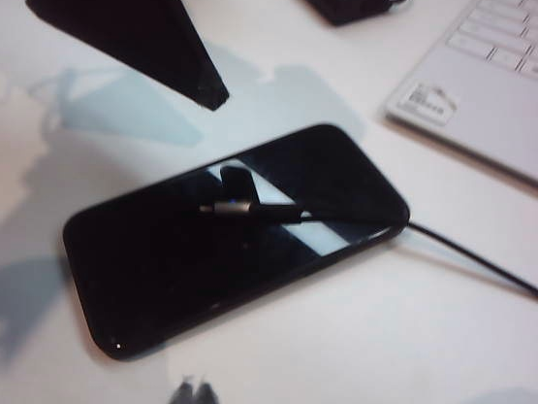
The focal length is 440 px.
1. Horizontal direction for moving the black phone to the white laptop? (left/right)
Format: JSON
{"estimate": "right"}
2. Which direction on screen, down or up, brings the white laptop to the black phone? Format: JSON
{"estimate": "down"}
